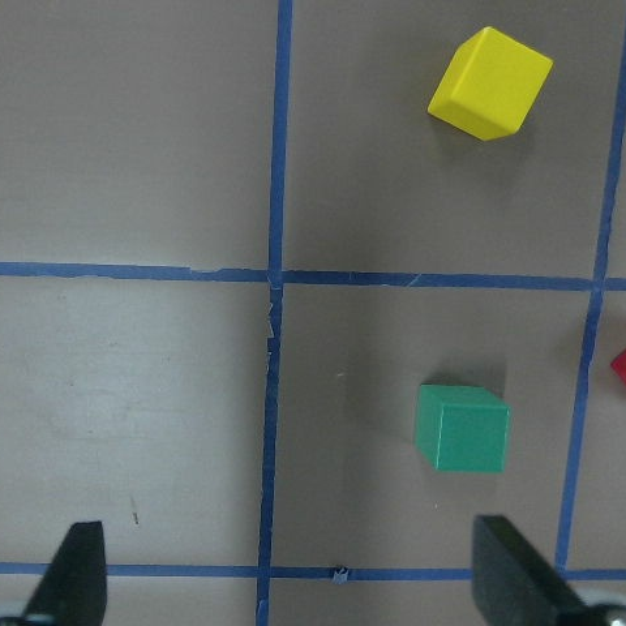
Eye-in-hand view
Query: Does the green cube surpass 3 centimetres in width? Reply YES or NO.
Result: YES
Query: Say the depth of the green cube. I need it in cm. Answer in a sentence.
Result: The green cube is at a depth of 41.5 centimetres.
